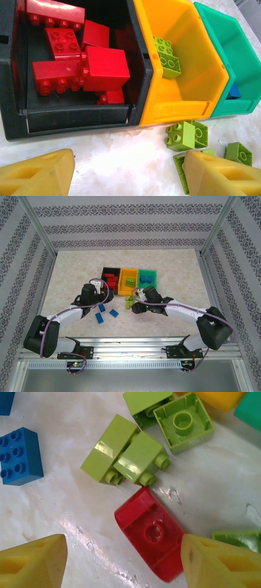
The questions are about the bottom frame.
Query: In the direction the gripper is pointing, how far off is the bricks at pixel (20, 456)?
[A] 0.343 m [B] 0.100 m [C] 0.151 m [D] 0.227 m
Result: [B]
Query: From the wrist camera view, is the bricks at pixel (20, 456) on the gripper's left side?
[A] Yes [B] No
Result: [A]
